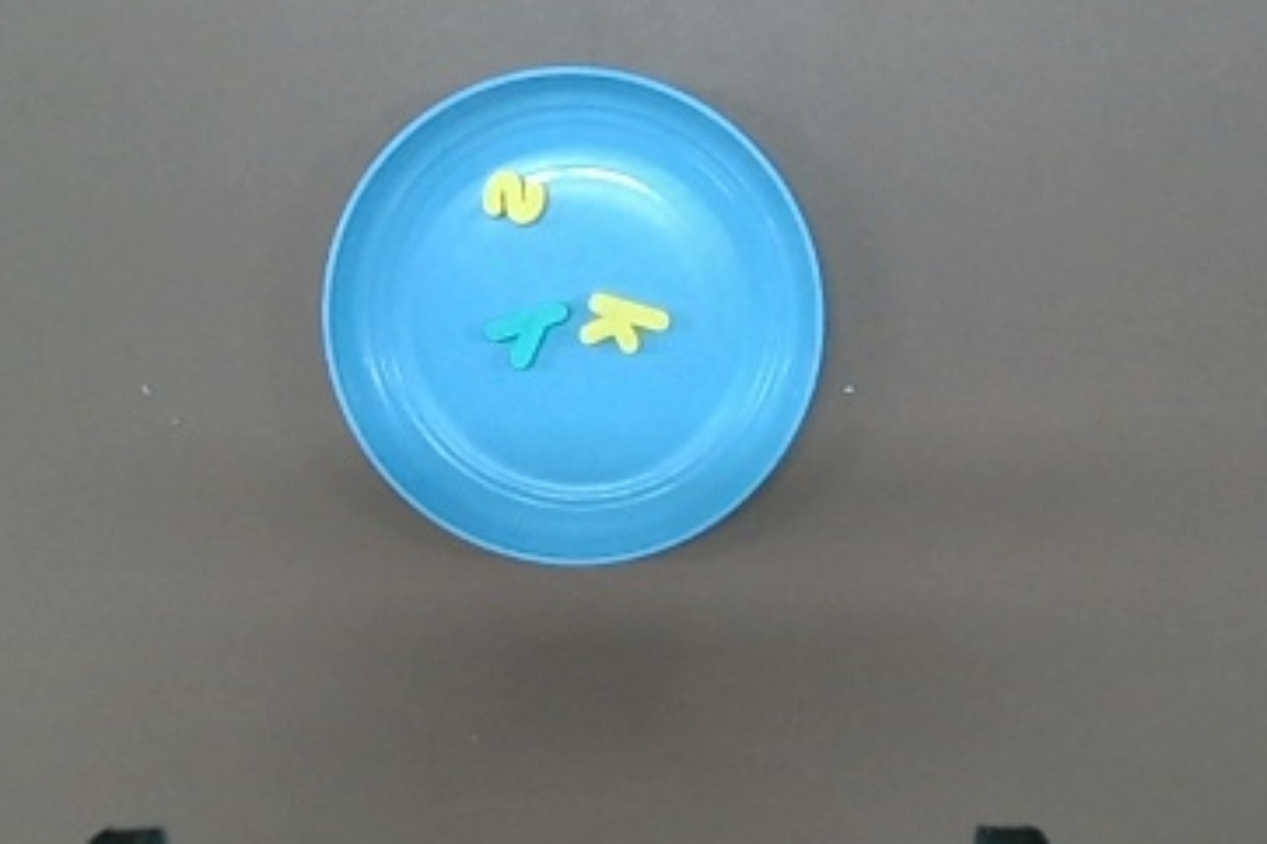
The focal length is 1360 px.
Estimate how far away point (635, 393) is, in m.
0.56
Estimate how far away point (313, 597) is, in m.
0.58
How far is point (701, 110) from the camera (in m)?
0.52
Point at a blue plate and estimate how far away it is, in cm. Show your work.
Location: (568, 278)
Edges: (323, 315), (820, 315)
Size in the image = 820 - 323 = 497 px
True size ~ 19.7 cm
Depth = focal length * true size / size in the image = 1360 * 19.7 / 497 = 53.9 cm
